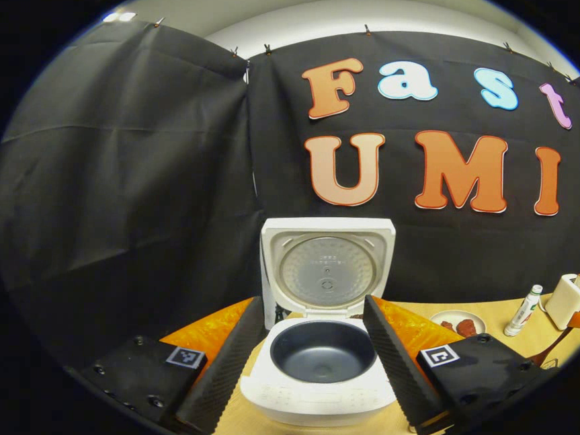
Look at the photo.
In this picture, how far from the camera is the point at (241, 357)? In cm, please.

9.3 centimetres

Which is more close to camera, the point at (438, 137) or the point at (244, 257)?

the point at (438, 137)

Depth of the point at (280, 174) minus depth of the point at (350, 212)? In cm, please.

14.3 centimetres

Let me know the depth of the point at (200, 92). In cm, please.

68.6 centimetres

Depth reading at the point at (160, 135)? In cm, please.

55.8 centimetres

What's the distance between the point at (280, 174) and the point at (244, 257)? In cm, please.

46.4 centimetres

